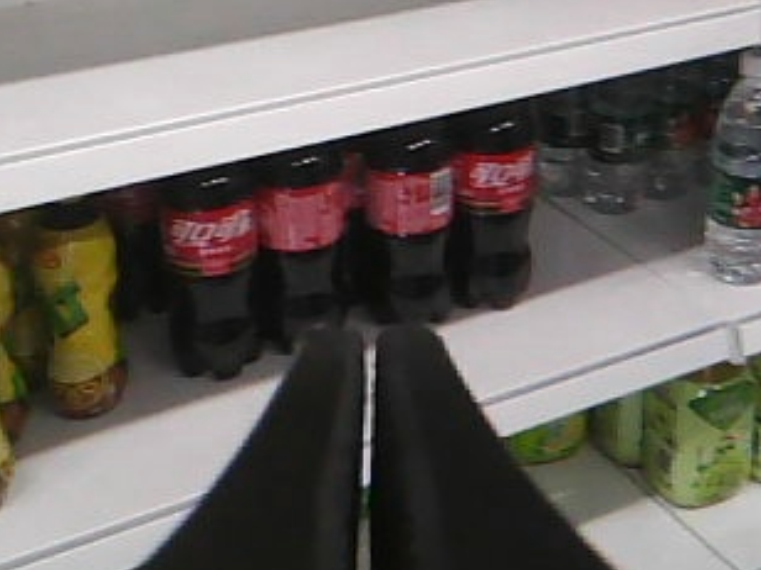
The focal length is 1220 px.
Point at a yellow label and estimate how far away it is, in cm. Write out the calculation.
Location: (77, 262)
Edge pixels: (44, 305), (111, 302)
Span in pixels = √((111 − 44)² + (305 − 302)²) = 67 px
Actual span ≈ 5.1 cm
Depth = focal length × actual span / span in pixels = 1220 × 5.1 / 67 = 92.9 cm
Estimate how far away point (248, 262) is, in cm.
100.5
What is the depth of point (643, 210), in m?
1.300
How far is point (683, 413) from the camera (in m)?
1.191
